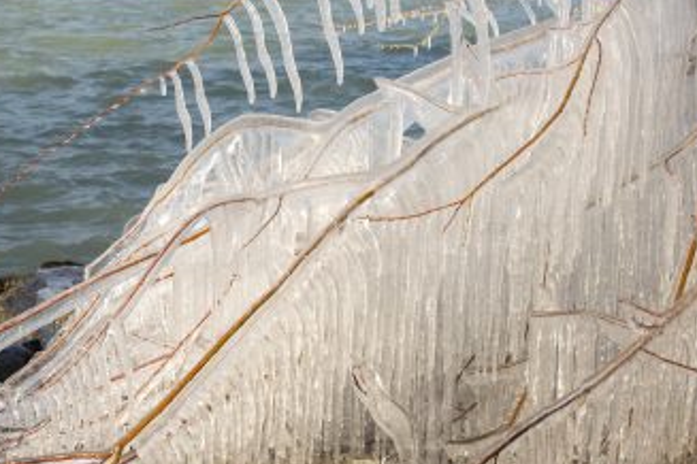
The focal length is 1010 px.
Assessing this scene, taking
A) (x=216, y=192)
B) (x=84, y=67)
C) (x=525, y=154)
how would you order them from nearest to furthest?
(x=525, y=154)
(x=216, y=192)
(x=84, y=67)

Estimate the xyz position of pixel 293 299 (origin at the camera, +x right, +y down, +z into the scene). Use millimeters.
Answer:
(-100, 116, 1804)

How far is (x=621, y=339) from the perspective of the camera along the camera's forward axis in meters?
1.90

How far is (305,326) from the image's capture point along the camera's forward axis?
1845mm

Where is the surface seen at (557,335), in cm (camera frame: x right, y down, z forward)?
(37, 18, 192)

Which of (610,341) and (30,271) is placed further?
(30,271)

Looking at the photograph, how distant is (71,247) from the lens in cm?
656

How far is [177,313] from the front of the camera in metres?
2.01

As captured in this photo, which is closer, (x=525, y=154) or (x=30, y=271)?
(x=525, y=154)

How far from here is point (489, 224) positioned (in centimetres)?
189

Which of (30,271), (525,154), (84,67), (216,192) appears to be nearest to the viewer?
(525,154)

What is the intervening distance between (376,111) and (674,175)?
600mm

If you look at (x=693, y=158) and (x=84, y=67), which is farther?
(x=84, y=67)

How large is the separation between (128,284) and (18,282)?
369cm

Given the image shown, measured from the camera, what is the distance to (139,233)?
7.54 feet

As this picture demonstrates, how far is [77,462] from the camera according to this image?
178 cm

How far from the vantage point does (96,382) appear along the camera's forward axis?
2.02m

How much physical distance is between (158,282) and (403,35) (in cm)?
1541

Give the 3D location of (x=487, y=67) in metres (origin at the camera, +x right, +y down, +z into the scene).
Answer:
(0.24, -0.29, 1.76)

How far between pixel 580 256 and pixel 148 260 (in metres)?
0.83

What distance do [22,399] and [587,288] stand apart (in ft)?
3.96

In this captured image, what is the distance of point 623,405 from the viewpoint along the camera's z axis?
1.94 metres

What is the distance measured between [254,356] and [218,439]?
20cm
